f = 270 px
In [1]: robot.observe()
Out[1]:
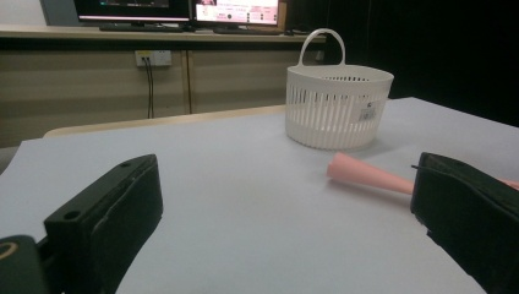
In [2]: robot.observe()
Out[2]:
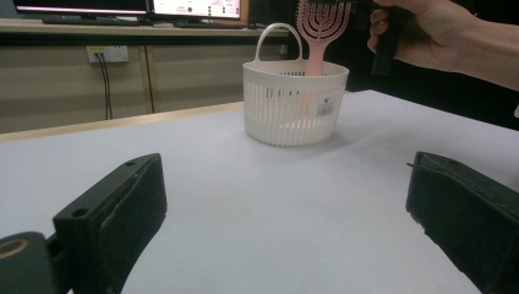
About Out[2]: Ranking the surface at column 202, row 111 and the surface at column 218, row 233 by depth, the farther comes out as the surface at column 202, row 111.
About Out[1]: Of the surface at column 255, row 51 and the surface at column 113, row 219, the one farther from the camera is the surface at column 255, row 51.
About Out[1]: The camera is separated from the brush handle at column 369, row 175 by 0.27m.
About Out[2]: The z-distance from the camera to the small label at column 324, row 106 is 0.36m.
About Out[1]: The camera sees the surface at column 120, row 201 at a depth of 0.07m.
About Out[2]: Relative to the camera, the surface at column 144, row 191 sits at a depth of 0.08m.
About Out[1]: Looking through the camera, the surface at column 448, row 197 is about 0.07m away.
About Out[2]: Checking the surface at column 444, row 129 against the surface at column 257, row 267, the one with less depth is the surface at column 257, row 267.
